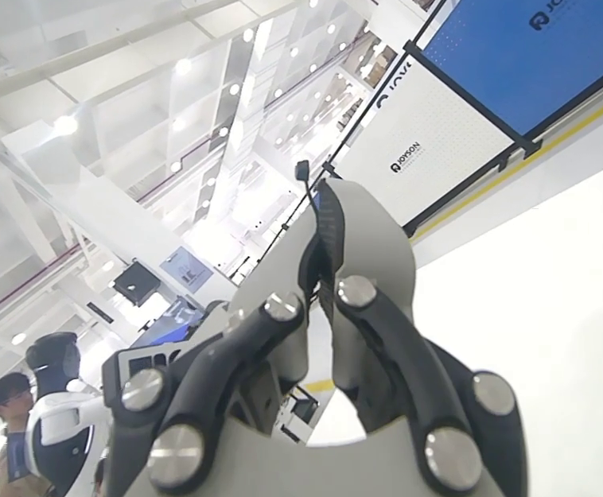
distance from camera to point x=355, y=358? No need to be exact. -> 10 cm
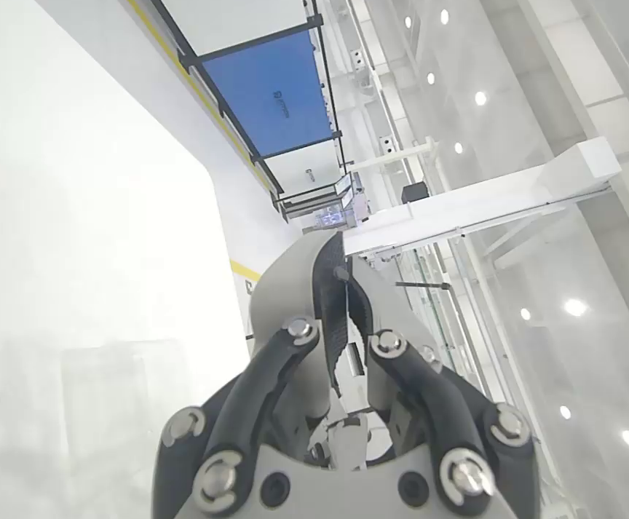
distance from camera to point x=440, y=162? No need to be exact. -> 465 cm
